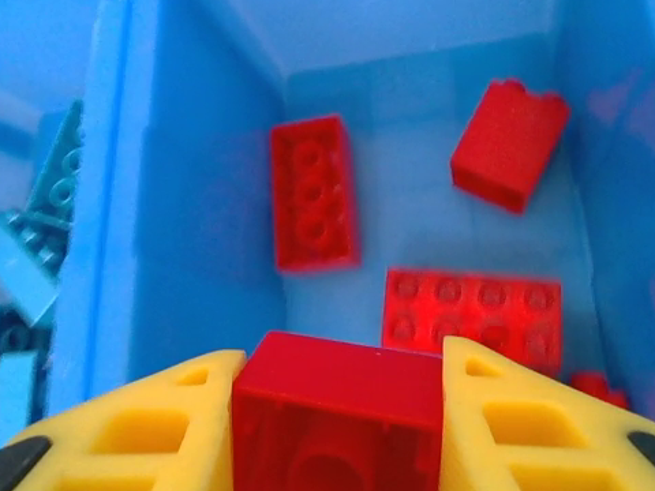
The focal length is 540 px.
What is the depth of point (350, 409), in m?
0.069
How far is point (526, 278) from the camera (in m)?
0.193
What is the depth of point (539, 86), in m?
0.234
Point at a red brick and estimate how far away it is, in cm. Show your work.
Location: (339, 426)
Edge pixels: (232, 416), (441, 416)
Size in pixels = 441 − 232 = 209 px
Actual size ≈ 2.7 cm
Distance from the camera = focal length × actual size / size in pixels = 540 × 2.7 / 209 = 7.0 cm
